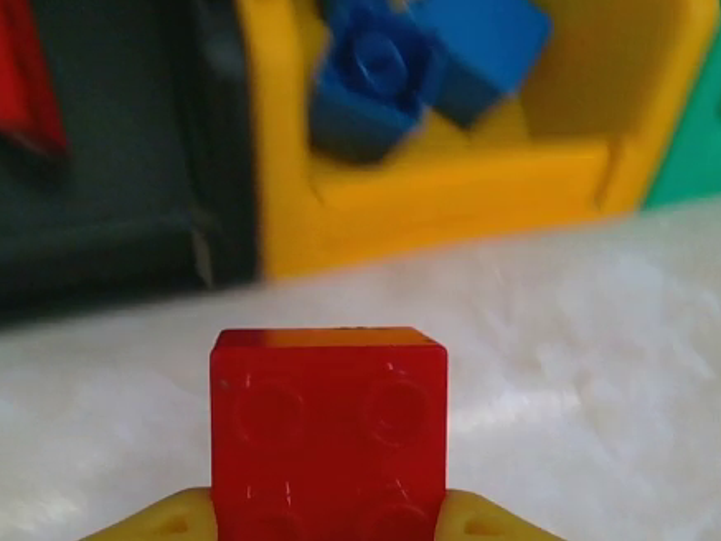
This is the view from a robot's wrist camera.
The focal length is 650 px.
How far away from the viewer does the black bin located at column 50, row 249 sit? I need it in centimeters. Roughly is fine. 15 cm
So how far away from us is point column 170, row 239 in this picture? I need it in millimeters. 159 mm
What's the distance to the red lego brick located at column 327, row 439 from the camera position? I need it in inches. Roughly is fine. 3 in
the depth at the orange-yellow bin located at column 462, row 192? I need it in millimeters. 184 mm
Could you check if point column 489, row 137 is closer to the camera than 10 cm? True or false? false
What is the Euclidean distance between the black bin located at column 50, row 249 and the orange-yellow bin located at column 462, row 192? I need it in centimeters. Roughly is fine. 11 cm
